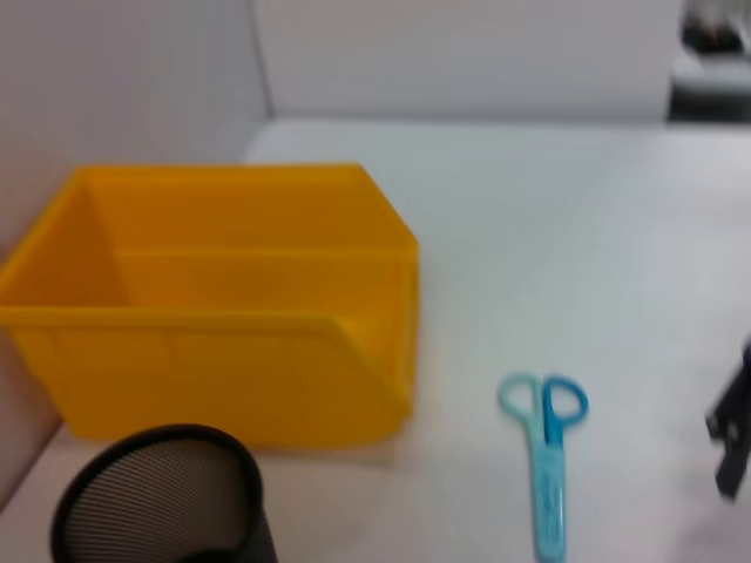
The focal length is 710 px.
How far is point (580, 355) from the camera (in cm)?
47.6
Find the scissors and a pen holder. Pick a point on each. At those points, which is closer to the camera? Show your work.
Scissors: pixel (546, 459), depth ≈ 40.6 cm
Pen holder: pixel (159, 499), depth ≈ 32.8 cm
Compare the depths: 32.8 < 40.6
Closer: pen holder
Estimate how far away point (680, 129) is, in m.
0.69
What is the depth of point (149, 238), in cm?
48.3
